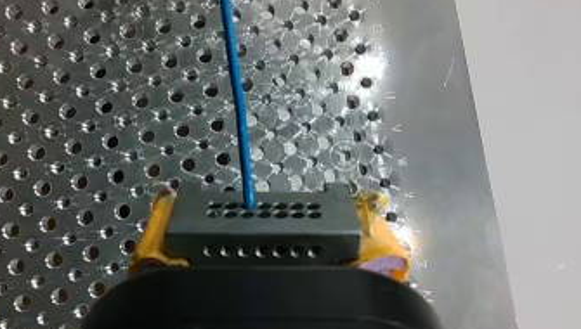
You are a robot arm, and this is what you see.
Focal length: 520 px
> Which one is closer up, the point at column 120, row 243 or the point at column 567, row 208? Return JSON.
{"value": "point at column 120, row 243"}
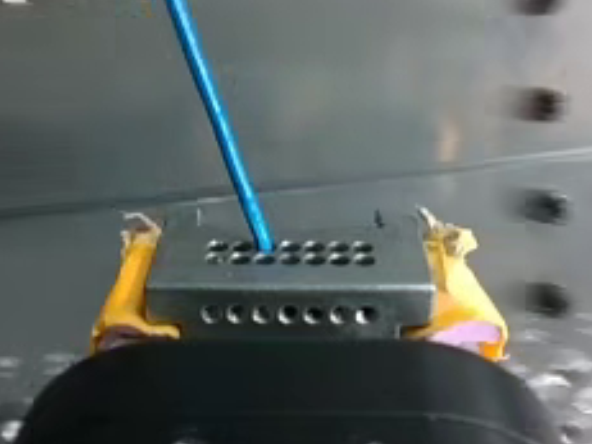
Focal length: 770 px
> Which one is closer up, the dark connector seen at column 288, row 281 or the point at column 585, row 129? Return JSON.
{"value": "dark connector seen at column 288, row 281"}
